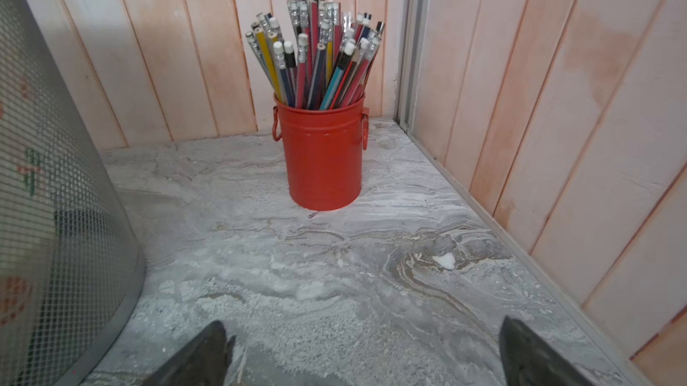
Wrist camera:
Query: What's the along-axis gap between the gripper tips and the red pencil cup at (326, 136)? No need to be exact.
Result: 208 mm
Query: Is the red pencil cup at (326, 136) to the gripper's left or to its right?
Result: Left
